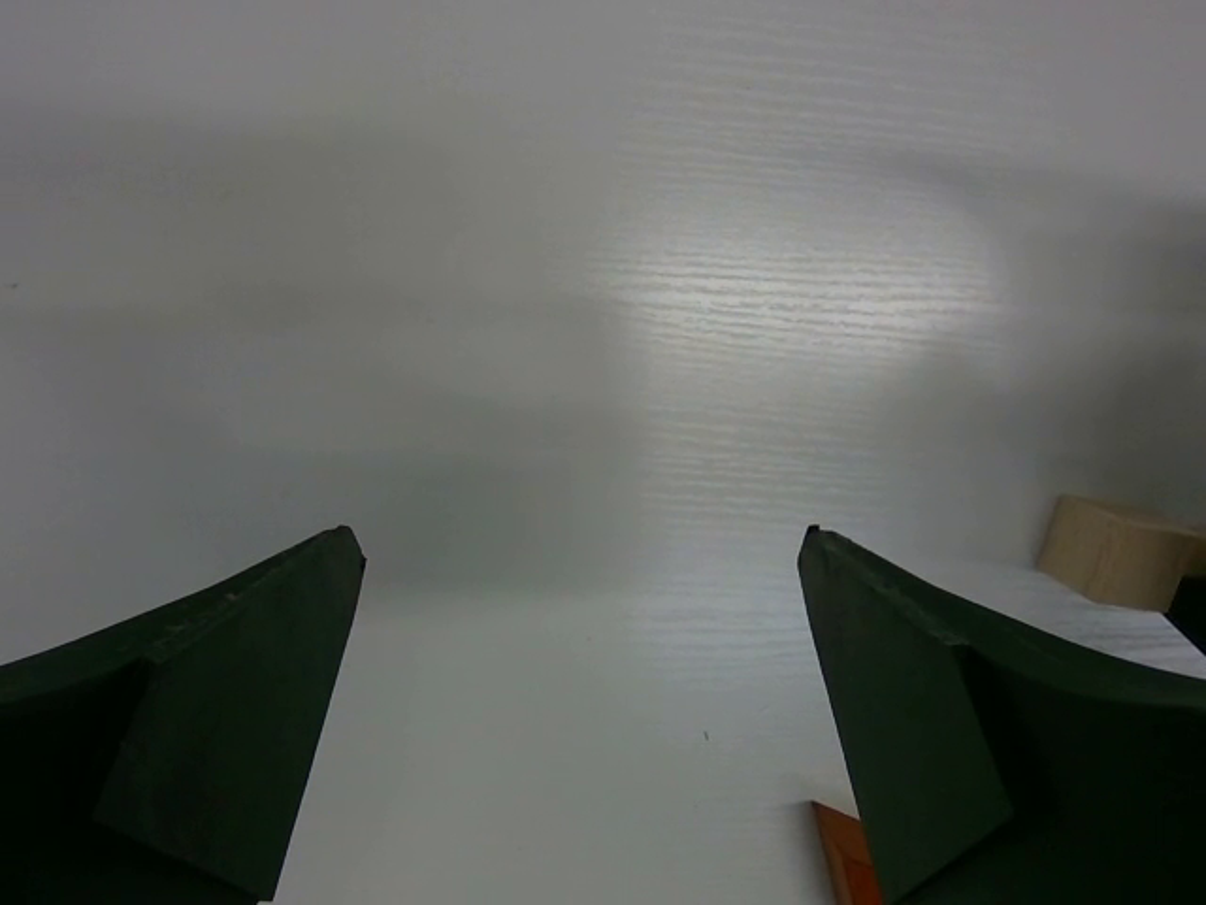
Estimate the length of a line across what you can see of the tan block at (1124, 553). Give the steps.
True span ≈ 3.2 cm
Opposite edges: (1109, 604), (1137, 512)
Apparent span = √((1137 − 1109)² + (604 − 512)²) = 96 px
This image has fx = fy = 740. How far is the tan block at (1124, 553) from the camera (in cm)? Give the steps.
Distance from the camera = focal length × true span ÷ apparent span = 740 × 3.2 ÷ 96 = 24.7 cm
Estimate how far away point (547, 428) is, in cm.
23.7
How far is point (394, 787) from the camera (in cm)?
26.2
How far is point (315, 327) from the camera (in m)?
0.22
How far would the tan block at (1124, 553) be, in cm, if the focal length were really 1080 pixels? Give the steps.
Distance from the camera = focal length × true span ÷ apparent span = 1080 × 3.2 ÷ 96 = 36.0 cm
